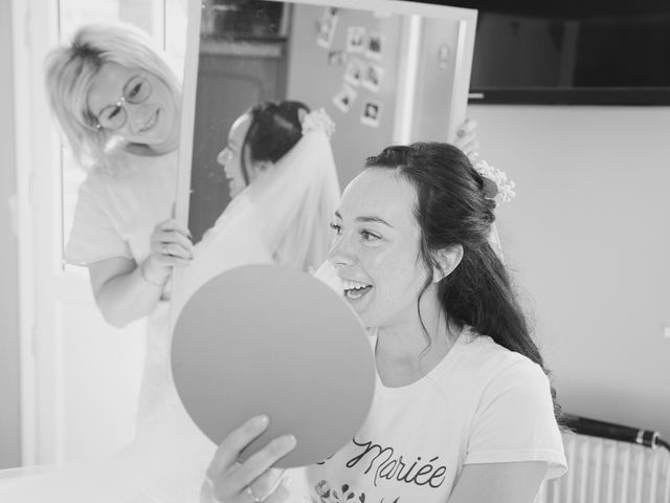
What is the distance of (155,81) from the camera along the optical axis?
1815 millimetres

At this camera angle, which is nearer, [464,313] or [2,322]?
[464,313]

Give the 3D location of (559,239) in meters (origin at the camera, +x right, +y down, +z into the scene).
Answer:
(0.67, -0.04, 2.21)

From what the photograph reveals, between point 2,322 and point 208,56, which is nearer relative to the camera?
point 208,56

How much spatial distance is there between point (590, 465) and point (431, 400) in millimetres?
1097

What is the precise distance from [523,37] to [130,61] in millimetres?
1059

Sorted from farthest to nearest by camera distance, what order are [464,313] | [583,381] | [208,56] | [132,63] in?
[583,381]
[132,63]
[208,56]
[464,313]

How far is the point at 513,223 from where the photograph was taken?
7.43 feet

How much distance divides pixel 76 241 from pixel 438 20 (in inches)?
40.1

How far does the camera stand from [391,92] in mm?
1660

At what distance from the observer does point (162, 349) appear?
6.40 feet

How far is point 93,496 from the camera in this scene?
1.50 metres

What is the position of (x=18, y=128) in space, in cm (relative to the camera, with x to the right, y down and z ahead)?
(-118, -46, 278)

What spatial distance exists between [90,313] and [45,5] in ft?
3.78

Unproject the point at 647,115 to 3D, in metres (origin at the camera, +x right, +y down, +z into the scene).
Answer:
(0.87, -0.38, 2.06)

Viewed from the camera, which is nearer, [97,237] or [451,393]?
[451,393]

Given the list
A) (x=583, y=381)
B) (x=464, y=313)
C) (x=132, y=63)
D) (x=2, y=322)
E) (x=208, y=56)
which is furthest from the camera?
(x=2, y=322)

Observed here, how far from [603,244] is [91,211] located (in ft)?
4.64

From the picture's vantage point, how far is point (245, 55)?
5.20ft

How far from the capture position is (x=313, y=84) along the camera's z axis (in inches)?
63.9

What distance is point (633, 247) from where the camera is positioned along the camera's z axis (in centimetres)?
210

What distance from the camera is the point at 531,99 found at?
207 cm

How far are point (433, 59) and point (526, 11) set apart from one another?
555 mm
